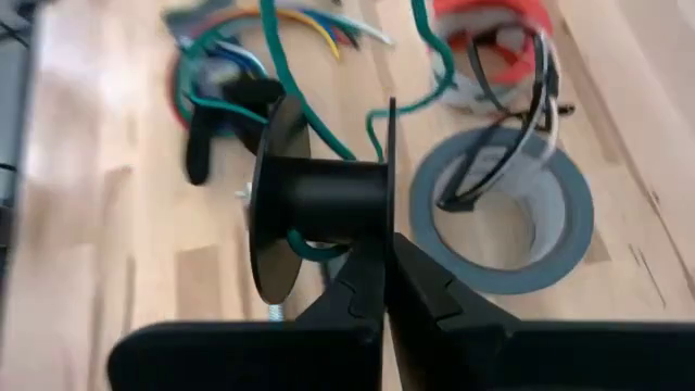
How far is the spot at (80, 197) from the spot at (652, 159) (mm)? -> ~523 millimeters.
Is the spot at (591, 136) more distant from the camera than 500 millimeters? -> No.
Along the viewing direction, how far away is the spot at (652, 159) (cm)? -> ~27.2 centimeters.
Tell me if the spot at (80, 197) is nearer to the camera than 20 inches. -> Yes.
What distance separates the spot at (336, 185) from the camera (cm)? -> ~11.4 centimeters.
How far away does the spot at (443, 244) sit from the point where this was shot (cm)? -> ~21.2 centimeters.
